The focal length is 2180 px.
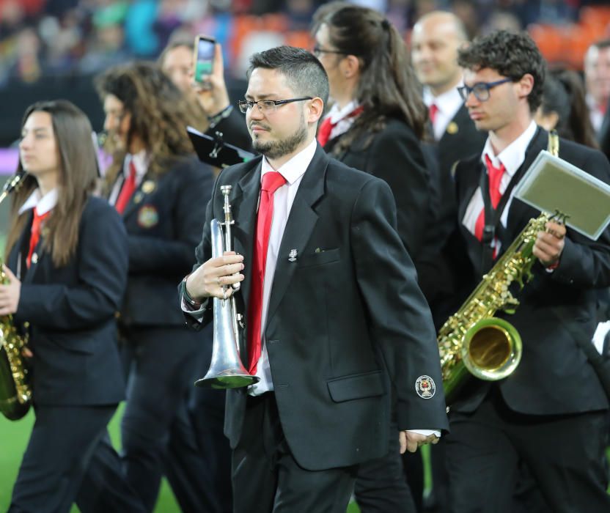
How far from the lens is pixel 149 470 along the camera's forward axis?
11.5 metres

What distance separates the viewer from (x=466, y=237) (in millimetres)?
9617

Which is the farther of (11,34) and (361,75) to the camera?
(11,34)

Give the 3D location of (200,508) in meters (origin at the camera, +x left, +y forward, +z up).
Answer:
(0.56, 11.76, -1.36)

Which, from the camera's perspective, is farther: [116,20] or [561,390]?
[116,20]

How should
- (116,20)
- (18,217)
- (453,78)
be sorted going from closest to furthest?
1. (18,217)
2. (453,78)
3. (116,20)

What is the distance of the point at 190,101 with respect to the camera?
524 inches

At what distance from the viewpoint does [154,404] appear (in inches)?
455

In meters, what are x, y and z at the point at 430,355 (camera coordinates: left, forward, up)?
(-0.42, 7.25, -0.33)

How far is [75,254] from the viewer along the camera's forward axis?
9914 millimetres

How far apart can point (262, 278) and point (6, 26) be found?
31.3m

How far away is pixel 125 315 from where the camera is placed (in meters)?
11.8

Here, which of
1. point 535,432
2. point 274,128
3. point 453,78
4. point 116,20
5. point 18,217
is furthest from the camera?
point 116,20

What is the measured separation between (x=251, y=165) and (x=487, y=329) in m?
1.39

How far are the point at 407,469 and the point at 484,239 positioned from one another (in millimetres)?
2346

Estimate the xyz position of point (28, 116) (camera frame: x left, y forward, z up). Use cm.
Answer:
(136, 1073, 69)

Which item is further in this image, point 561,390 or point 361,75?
point 361,75

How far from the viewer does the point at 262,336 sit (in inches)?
297

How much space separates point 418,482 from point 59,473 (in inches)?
100

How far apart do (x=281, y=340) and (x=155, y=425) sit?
14.2ft

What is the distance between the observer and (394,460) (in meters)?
9.46

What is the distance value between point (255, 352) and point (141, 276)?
14.8 ft

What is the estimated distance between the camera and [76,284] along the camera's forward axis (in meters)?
9.92
